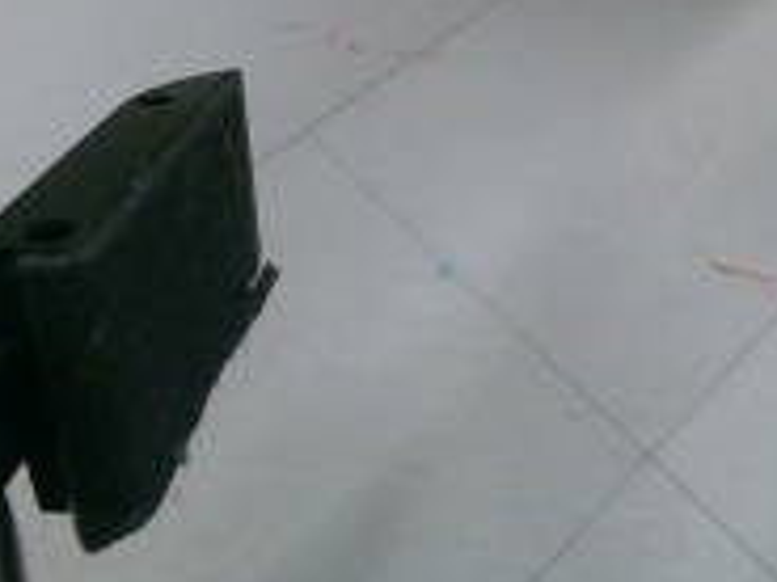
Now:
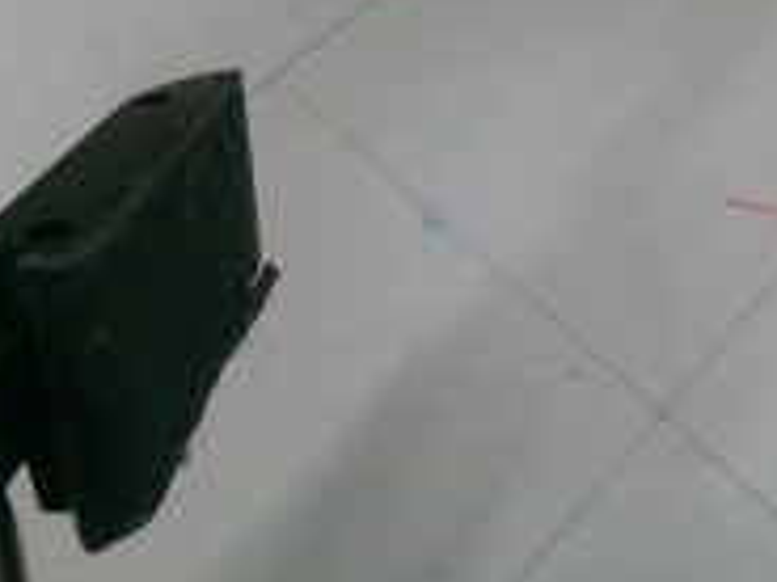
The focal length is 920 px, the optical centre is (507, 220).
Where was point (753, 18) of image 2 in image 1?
[742, 102]
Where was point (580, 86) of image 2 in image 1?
[584, 155]
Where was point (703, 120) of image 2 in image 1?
[694, 191]
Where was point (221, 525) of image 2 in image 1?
[241, 539]
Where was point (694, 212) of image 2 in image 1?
[683, 275]
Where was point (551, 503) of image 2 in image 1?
[544, 533]
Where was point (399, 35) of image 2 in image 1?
[420, 101]
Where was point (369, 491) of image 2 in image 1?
[378, 514]
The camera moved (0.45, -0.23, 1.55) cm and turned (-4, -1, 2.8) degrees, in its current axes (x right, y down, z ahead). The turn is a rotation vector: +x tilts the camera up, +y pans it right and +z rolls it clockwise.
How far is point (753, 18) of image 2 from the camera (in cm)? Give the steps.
Same point in image 1: (742, 102)
Lens distortion: small
Without the rotation = (742, 102) rotated by (4, 1, -2.8) degrees = (754, 23)
Disparity in y = 23 - 18 = 5 px, too small to triangulate
Depth ≈ 18.2 cm
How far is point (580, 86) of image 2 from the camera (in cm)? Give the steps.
Same point in image 1: (584, 155)
Lens distortion: small
Without the rotation = (584, 155) rotated by (4, 1, -2.8) degrees = (596, 86)
Disparity in x = 596 - 580 = 16 px
Pixels from centre = 596 - 507 = 89 px
Depth = (focal length × move right - pixels from centre × move ahead) / disparity = (920 × 0.45 - 89 × 1.55) / 16 = (414 - 137.95) / 16 = 276.05 / 16 = 17.3 cm
